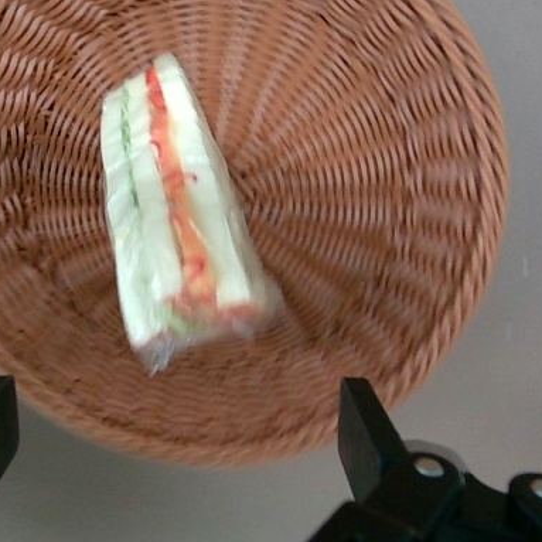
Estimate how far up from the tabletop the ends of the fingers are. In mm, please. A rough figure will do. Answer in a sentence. I'd estimate 171 millimeters.
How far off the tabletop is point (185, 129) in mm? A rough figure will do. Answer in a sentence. Its height is 71 millimeters.
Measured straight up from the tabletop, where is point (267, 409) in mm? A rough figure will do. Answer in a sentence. It's 41 millimeters up.
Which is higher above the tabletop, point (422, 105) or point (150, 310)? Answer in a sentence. Point (150, 310) is higher.
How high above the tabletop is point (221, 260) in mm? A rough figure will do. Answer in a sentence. Its height is 120 millimeters.
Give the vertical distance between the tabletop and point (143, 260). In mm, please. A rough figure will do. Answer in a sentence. It's 115 millimeters up.
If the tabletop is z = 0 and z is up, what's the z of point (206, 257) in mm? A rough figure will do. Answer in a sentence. It's 119 millimeters up.
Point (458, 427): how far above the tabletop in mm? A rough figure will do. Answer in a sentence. It's 0 millimeters up.
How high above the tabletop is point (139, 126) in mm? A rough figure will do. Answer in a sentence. It's 60 millimeters up.
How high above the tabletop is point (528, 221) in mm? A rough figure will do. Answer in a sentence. Its height is 0 millimeters.
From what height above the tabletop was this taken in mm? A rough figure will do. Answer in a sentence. The camera is at 318 millimeters.
